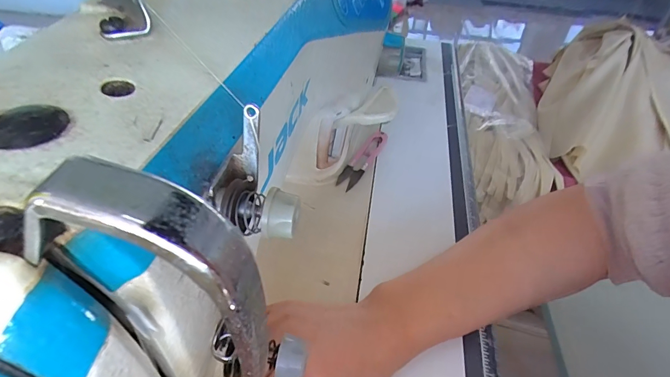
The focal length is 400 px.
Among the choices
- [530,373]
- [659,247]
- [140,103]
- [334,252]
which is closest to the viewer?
[140,103]

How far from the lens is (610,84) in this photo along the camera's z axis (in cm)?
74.3

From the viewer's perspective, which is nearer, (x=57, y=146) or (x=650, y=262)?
(x=57, y=146)

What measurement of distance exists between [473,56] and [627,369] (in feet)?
2.127

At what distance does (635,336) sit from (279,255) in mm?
455

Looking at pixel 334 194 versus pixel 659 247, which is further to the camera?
pixel 334 194

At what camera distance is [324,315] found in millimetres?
250

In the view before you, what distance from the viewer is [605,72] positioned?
0.764m

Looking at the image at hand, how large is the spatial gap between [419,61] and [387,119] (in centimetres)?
30.9

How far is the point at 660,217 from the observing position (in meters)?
0.264

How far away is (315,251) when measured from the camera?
34.7 cm

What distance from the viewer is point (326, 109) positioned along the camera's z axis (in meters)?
0.322

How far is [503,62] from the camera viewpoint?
0.902 m

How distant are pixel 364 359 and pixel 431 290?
70 millimetres

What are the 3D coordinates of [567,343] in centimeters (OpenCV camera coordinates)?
(30.3, 20.2, 51.5)

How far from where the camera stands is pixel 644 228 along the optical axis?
0.270 m

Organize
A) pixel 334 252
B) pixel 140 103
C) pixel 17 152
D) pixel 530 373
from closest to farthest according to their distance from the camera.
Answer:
pixel 17 152, pixel 140 103, pixel 334 252, pixel 530 373

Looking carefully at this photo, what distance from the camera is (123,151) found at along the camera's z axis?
96 mm

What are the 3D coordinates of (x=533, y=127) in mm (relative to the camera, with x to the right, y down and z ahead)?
(391, -119, 779)

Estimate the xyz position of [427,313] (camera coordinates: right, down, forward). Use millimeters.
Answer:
(61, 82, 260)

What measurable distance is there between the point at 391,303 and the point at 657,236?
185mm

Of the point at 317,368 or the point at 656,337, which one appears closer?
the point at 317,368

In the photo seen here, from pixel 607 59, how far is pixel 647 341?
0.558 metres
